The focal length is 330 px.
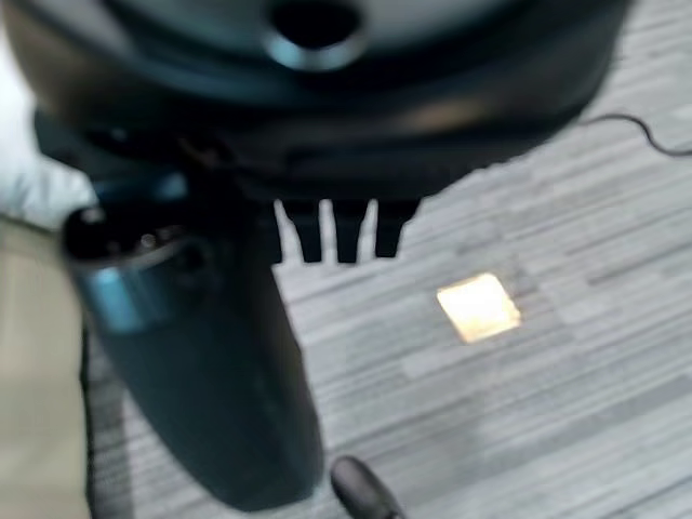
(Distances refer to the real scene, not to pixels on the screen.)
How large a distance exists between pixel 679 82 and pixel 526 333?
0.82m

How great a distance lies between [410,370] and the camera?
62.6 cm

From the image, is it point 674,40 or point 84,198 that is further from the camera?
point 674,40

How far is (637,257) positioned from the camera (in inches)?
25.96

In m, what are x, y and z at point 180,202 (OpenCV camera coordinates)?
(-0.034, -0.014, 0.067)

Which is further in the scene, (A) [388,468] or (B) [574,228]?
(B) [574,228]

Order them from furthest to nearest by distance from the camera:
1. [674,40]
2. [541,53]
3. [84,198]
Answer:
[674,40] → [84,198] → [541,53]

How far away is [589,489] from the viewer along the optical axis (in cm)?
53.4

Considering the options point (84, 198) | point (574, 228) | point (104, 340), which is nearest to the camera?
point (104, 340)

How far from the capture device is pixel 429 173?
0.07 meters

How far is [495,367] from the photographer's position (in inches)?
24.19

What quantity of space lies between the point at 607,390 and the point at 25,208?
100.0 centimetres

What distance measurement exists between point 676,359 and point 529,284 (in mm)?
270

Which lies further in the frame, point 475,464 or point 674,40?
point 674,40

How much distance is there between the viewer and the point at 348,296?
69.5cm

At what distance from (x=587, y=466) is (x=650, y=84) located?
3.078ft

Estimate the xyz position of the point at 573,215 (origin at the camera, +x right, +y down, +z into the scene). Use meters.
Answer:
(0.491, -0.116, 0.710)

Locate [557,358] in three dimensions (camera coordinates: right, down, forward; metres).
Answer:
(0.392, 0.165, 0.609)

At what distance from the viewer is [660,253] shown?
0.66 meters

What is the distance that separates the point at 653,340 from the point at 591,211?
279 mm

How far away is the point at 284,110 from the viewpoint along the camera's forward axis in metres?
0.05

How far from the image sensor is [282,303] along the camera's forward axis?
0.09 metres
